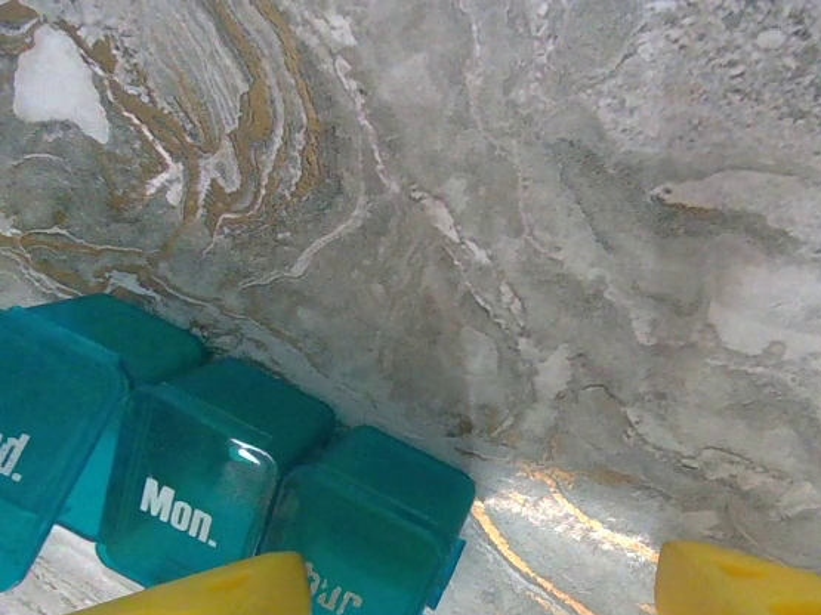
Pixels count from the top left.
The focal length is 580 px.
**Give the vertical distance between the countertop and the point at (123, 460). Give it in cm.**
2.6

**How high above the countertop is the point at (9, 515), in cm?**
3.5

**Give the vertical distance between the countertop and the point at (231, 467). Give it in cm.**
2.4

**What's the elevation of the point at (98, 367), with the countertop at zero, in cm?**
2.3

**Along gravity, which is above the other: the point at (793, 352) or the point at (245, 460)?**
point at (245, 460)

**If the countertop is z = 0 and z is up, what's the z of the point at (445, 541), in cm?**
1.8

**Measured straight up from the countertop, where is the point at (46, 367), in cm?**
2.6

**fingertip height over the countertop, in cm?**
1.6

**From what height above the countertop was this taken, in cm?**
9.4

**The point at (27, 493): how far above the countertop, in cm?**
3.3

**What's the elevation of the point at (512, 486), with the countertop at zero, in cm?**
0.0

